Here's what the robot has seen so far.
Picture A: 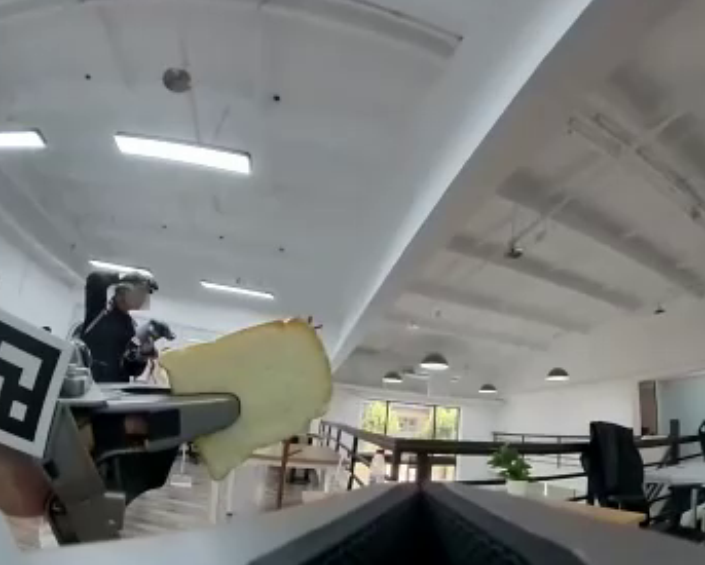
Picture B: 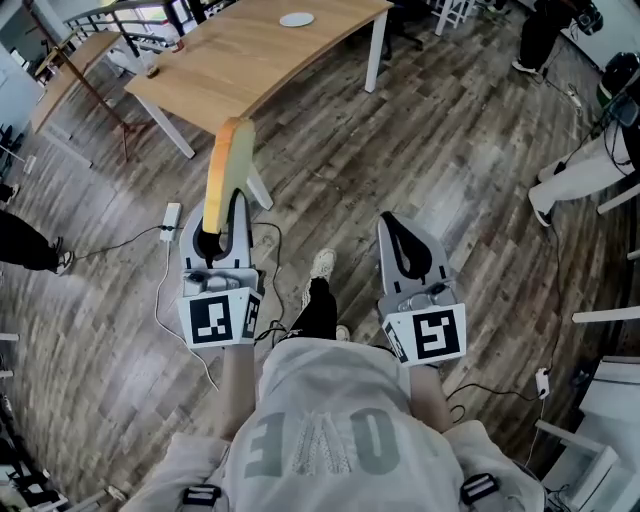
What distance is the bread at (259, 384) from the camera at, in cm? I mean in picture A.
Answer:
24 cm.
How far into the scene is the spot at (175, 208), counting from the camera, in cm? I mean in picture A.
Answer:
472 cm.
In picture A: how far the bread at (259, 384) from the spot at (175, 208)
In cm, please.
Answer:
536 cm.
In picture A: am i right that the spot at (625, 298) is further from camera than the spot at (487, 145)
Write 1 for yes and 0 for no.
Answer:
1
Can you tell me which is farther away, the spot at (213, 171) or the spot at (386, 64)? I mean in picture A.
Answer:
The spot at (213, 171).
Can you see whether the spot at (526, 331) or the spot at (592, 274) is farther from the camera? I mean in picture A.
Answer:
The spot at (526, 331).
